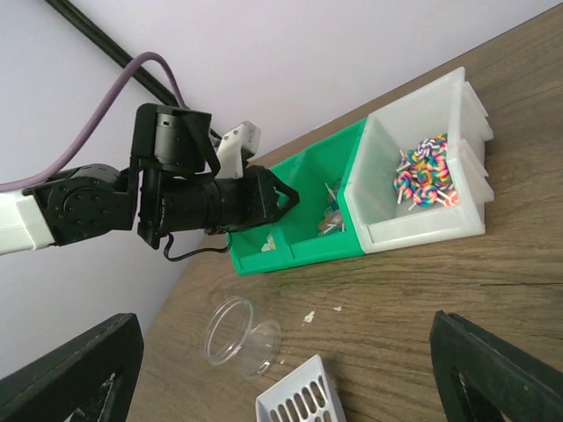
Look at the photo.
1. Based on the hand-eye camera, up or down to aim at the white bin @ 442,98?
Up.
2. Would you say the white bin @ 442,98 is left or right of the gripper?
Right.
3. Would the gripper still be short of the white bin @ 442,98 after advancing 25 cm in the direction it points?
Yes.
